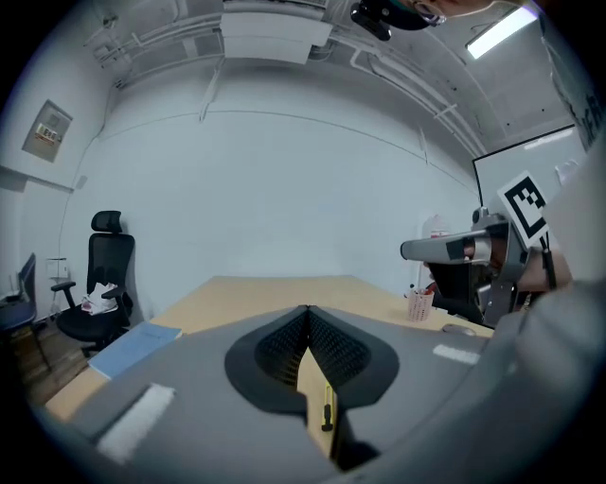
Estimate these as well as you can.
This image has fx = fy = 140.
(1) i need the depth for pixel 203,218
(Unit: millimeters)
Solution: The camera is 845 millimeters from pixel 203,218.
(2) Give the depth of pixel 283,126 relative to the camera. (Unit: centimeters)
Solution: About 97.8 centimeters.
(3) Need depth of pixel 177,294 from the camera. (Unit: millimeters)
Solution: Maybe 791 millimeters.
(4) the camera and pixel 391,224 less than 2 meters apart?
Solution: Yes.
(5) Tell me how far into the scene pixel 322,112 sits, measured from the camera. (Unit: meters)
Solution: Somewhere near 1.064 meters.
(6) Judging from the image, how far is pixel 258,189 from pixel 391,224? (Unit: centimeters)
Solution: Just about 118.4 centimeters.
